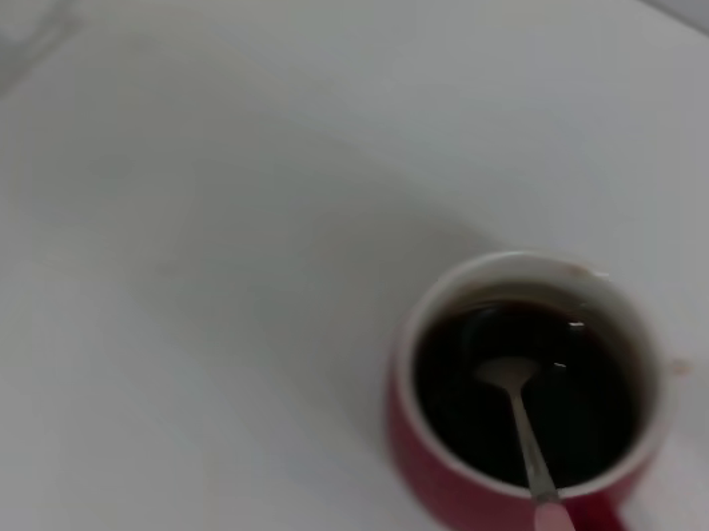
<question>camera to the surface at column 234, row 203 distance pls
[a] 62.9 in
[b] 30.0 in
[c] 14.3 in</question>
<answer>[c]</answer>
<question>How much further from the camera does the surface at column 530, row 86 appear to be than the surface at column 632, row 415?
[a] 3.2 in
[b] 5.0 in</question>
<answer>[b]</answer>
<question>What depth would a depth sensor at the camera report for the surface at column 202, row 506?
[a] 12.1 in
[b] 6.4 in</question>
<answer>[a]</answer>
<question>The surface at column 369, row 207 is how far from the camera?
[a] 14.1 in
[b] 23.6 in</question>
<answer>[a]</answer>
